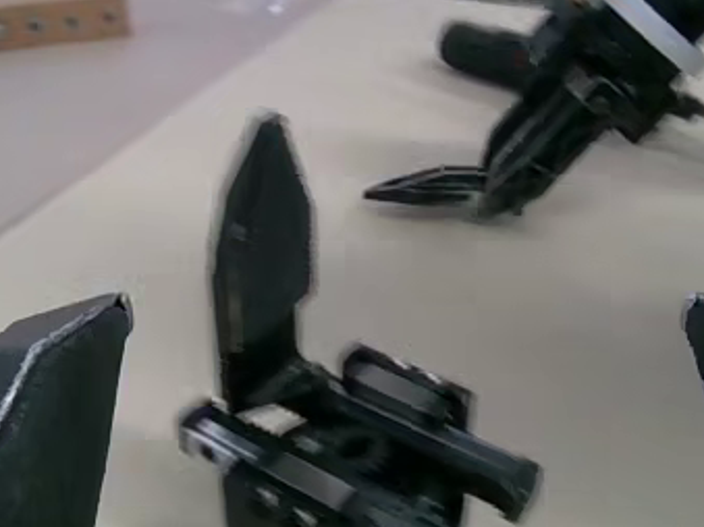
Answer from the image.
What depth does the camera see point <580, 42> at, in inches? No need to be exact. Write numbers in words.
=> thirteen inches
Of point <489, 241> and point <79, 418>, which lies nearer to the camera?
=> point <79, 418>
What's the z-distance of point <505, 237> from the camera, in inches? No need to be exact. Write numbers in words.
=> fifteen inches
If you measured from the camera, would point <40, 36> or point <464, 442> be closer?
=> point <464, 442>
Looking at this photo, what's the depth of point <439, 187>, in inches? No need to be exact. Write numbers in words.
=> fifteen inches
